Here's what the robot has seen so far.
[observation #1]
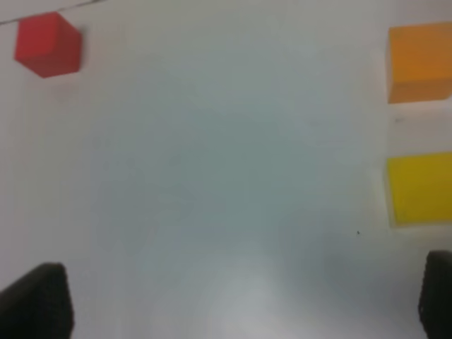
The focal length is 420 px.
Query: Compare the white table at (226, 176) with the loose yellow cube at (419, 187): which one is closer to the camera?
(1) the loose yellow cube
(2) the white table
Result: (1) the loose yellow cube
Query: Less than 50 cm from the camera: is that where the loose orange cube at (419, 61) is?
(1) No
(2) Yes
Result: (2) Yes
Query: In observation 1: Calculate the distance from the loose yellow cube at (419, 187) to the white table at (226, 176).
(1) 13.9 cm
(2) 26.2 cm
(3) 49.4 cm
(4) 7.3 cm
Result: (1) 13.9 cm
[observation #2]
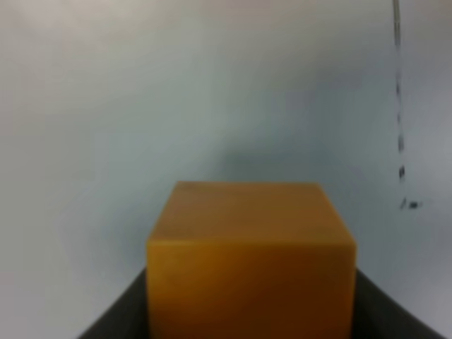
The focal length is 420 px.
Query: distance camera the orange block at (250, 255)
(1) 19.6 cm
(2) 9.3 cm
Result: (2) 9.3 cm
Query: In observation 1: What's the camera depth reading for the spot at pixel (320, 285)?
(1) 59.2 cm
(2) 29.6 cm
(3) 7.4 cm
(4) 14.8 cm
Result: (2) 29.6 cm
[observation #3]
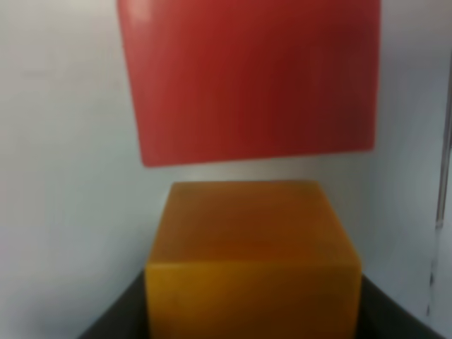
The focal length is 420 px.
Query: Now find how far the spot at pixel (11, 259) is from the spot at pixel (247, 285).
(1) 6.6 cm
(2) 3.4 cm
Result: (1) 6.6 cm
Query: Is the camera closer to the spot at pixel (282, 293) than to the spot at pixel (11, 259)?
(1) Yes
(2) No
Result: (1) Yes
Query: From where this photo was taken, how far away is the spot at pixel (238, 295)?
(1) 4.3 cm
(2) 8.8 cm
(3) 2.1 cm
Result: (2) 8.8 cm
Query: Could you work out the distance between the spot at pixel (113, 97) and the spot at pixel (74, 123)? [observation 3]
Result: 1.1 cm
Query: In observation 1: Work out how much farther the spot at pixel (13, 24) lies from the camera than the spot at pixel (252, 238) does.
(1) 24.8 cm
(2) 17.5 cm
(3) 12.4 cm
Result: (3) 12.4 cm
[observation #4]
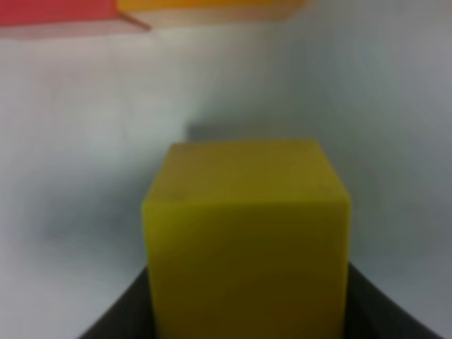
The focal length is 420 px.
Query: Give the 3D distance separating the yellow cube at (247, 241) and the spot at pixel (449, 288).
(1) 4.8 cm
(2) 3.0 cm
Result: (1) 4.8 cm
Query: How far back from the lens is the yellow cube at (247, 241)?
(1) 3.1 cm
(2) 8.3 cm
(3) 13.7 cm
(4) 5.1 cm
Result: (2) 8.3 cm
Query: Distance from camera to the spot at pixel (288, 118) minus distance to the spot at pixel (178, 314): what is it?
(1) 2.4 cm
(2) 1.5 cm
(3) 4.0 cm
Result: (3) 4.0 cm
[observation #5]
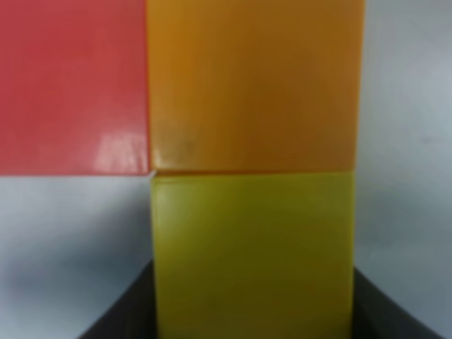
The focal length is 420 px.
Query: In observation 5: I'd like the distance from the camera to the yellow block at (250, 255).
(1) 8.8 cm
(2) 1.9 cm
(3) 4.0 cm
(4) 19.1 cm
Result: (1) 8.8 cm
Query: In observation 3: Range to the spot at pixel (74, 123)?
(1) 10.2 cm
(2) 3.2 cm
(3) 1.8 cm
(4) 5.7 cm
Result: (1) 10.2 cm
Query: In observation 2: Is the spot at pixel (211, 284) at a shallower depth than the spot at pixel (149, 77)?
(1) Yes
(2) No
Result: (1) Yes
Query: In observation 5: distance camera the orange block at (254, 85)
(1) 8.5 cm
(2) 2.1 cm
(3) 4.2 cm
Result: (1) 8.5 cm
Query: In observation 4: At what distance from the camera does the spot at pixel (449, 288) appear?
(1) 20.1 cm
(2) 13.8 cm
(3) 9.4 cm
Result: (3) 9.4 cm
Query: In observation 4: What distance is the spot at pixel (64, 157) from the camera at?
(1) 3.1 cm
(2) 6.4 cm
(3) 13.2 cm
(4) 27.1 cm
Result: (3) 13.2 cm
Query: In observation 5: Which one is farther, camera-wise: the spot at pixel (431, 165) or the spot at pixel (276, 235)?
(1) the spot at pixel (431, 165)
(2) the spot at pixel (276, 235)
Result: (1) the spot at pixel (431, 165)
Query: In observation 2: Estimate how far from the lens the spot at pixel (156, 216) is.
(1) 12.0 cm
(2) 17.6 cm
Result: (2) 17.6 cm
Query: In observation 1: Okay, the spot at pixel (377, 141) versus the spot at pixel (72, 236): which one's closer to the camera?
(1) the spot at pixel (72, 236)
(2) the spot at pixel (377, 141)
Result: (2) the spot at pixel (377, 141)
